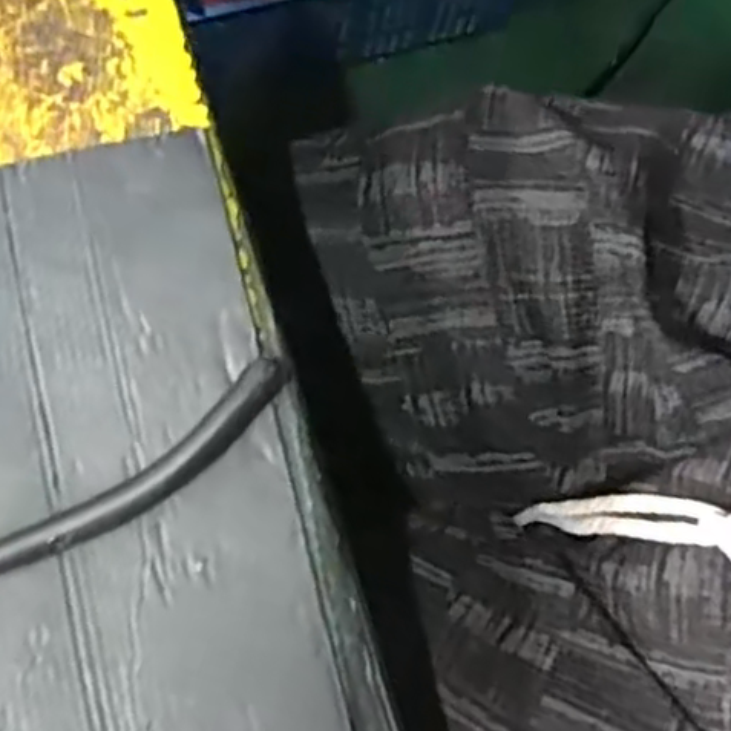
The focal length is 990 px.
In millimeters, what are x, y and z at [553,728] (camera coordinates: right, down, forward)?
(65, 125, 358)

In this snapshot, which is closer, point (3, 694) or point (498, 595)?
point (3, 694)

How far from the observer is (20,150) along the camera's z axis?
29.4 cm

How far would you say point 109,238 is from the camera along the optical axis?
0.288 m

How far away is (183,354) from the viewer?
283mm

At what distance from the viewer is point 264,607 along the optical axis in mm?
277

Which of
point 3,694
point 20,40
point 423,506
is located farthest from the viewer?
point 423,506

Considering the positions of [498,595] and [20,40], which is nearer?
[20,40]

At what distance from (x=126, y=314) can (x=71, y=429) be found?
0.036 metres

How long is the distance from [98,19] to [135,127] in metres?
0.039

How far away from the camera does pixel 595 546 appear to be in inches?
15.41

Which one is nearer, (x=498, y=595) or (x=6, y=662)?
(x=6, y=662)

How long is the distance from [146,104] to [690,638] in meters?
0.258

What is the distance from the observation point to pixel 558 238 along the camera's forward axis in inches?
15.47

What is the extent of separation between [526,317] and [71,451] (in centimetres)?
19.8

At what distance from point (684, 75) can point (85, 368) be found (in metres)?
1.022

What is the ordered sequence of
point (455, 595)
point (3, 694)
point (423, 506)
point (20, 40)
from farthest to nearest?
point (423, 506)
point (455, 595)
point (20, 40)
point (3, 694)

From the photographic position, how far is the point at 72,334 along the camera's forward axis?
0.282 m

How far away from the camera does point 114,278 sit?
28.6 centimetres

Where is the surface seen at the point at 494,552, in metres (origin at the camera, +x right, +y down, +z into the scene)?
(0.052, 0.075, 0.412)

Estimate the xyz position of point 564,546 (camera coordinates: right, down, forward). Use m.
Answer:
(0.079, 0.071, 0.405)

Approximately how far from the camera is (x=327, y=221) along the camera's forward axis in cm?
41.1

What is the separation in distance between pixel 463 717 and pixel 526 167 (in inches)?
8.33
